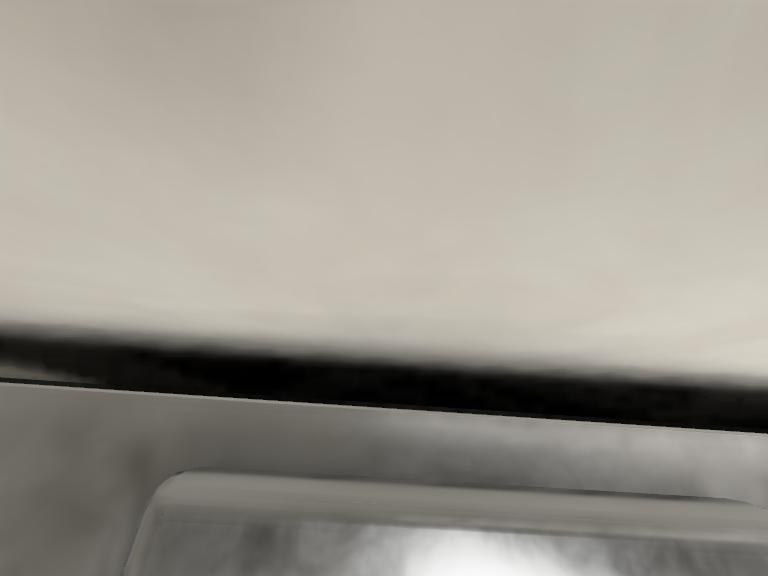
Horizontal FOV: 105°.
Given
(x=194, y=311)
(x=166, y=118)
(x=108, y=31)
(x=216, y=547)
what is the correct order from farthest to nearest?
(x=194, y=311)
(x=216, y=547)
(x=166, y=118)
(x=108, y=31)

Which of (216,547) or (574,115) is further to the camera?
(216,547)

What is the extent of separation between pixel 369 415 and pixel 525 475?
0.194 metres

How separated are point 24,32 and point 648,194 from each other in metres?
0.307

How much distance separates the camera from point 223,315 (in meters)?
0.396

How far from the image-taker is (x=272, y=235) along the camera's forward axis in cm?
23.0

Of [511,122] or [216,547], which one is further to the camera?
[216,547]

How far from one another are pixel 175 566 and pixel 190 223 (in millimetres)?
261

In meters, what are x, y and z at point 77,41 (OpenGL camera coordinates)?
(-0.124, 0.100, -0.120)

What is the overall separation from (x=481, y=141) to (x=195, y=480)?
0.343 m

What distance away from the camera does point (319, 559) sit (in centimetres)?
23.2

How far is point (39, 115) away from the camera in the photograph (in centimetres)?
15.0

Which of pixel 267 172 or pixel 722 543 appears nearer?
pixel 267 172

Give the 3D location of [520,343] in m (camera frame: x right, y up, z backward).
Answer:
(0.199, -0.081, -0.430)

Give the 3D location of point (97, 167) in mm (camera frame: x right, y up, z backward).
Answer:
(-173, 73, -179)

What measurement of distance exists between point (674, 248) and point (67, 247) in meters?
0.497

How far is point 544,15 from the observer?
104mm

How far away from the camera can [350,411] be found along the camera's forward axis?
365mm

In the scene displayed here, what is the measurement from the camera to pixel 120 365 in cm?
78.1

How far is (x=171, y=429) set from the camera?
34.5 cm

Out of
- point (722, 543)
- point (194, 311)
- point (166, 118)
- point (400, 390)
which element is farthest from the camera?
point (400, 390)

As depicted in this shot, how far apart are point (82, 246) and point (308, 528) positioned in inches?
12.21

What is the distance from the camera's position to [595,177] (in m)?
0.164
